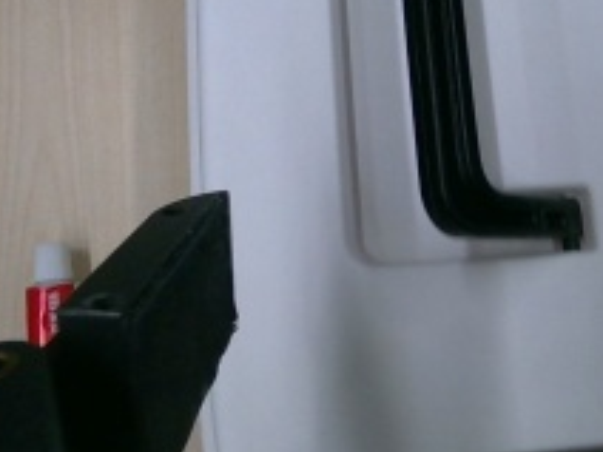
Compute the norm of the vector from the black handle at (x=445, y=58) to pixel (x=393, y=208). Answer in a sentence.
The distance of the black handle at (x=445, y=58) from pixel (x=393, y=208) is about 3.8 cm.
How much distance separates the camera from the black handle at (x=445, y=58)? Answer in a sentence.
The picture puts the black handle at (x=445, y=58) at a depth of 14.2 cm.
Give the depth of pixel (x=280, y=4) relative to the camera. Answer in a sentence.
Along the camera's viewing axis, pixel (x=280, y=4) is 15.0 cm out.
What is the depth value of pixel (x=314, y=112)? Answer in a sentence.
Pixel (x=314, y=112) has a depth from the camera of 14.7 cm.
Estimate the real-world distance between pixel (x=473, y=66) and pixel (x=393, y=223). Answer in a sentence.
The Euclidean distance from pixel (x=473, y=66) to pixel (x=393, y=223) measures 4.3 cm.
Please compute the straight-line distance between pixel (x=382, y=58) and pixel (x=206, y=109). Tell me briefly.
Straight-line distance, pixel (x=382, y=58) to pixel (x=206, y=109): 4.5 cm.
Distance of pixel (x=382, y=58) from camera < 30 cm? Yes or no?
yes
Guess how far pixel (x=473, y=66) is from the lens. Answer in a sentence.
Relative to the camera, pixel (x=473, y=66) sits at a depth of 14.6 cm.
